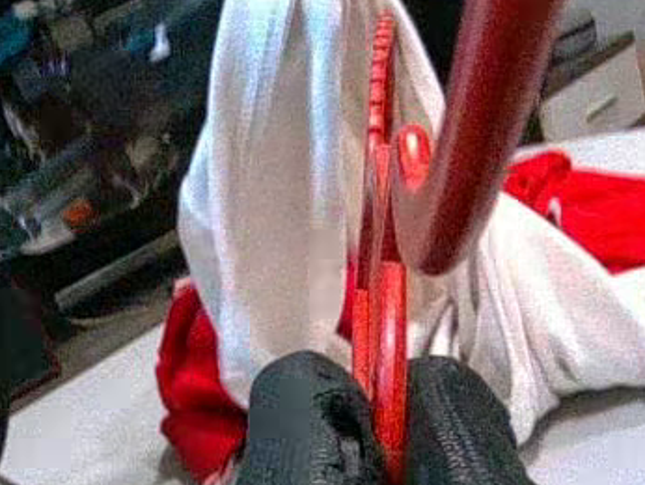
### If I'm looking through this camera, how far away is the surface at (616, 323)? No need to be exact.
It's about 0.34 meters away.

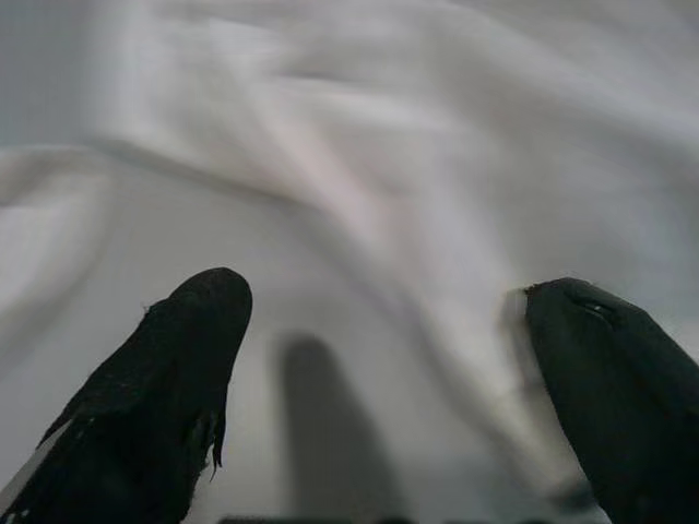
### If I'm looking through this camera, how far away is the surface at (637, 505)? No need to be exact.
It's about 0.06 meters away.

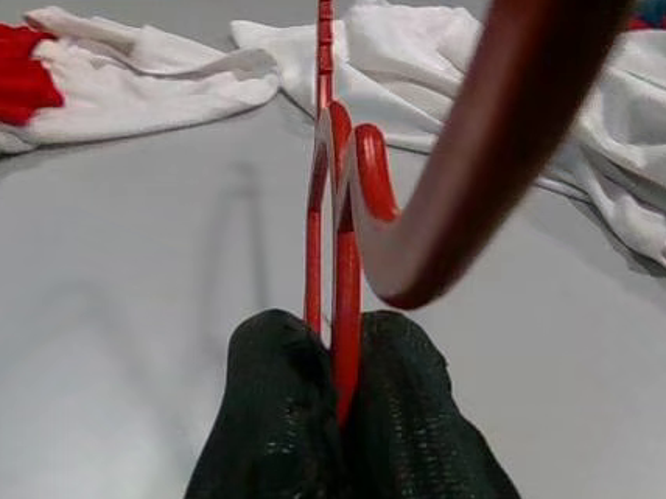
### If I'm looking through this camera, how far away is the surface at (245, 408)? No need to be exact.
It's about 0.07 meters away.

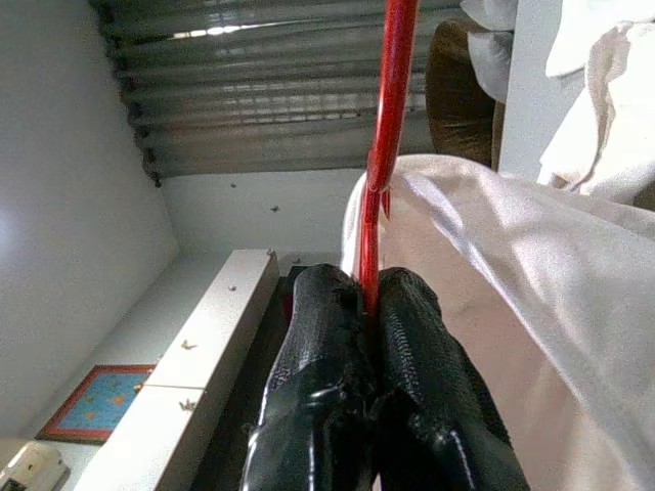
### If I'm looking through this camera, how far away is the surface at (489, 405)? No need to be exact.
It's about 0.06 meters away.

